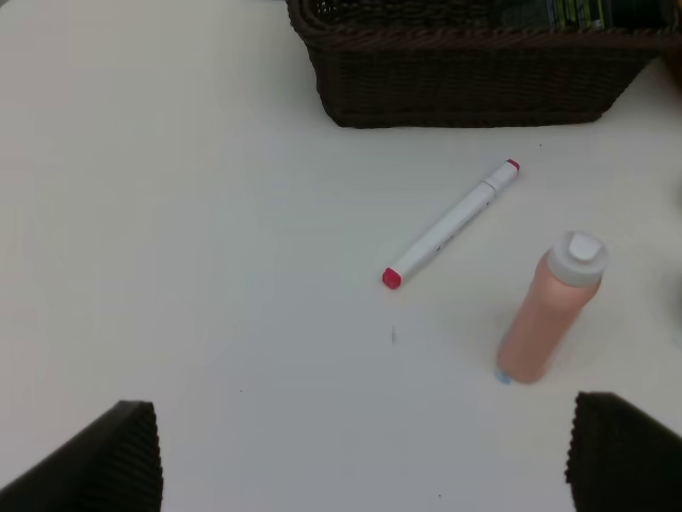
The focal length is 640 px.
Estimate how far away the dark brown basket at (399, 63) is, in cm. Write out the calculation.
Real span ≈ 23.5 cm
Edge pixels: (313, 64), (645, 64)
Apparent span = 645 - 313 = 332 px
Distance = focal length × real span / apparent span = 640 × 23.5 / 332 = 45.3 cm
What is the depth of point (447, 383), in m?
0.41
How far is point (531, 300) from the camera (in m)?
0.35
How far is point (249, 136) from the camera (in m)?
0.49
